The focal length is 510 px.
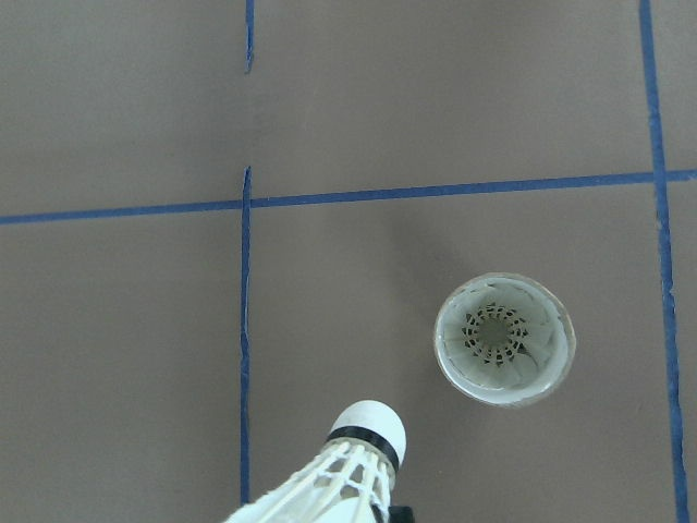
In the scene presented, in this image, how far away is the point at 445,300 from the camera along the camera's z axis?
1.549 ft

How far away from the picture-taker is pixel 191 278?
55.0 centimetres

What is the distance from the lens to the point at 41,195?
0.610 metres

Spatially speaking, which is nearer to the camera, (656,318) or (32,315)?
(656,318)

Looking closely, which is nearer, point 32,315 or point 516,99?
point 516,99

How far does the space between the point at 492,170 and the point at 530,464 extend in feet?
0.881

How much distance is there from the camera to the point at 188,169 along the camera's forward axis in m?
0.564

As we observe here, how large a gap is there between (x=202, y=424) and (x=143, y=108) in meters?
0.359

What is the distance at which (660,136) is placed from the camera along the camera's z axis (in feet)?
1.480

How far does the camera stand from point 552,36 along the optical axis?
482 millimetres

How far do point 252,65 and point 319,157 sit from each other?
13.3 cm

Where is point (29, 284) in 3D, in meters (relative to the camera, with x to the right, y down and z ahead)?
(-0.375, 0.016, 0.602)

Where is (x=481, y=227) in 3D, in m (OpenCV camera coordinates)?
(0.125, -0.041, 0.481)

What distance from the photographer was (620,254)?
17.71 inches

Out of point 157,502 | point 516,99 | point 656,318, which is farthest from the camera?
point 157,502

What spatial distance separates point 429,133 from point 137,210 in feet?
1.085

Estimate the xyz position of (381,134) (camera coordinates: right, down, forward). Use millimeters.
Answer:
(34, -137, 514)

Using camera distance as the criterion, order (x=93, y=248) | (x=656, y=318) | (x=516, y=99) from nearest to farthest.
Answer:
(x=656, y=318) → (x=516, y=99) → (x=93, y=248)

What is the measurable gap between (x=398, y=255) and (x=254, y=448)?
0.241 meters

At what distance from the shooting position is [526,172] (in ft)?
1.561

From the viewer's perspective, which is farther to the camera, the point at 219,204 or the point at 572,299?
the point at 219,204

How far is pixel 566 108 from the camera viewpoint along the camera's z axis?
0.473 metres

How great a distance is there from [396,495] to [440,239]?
0.797ft
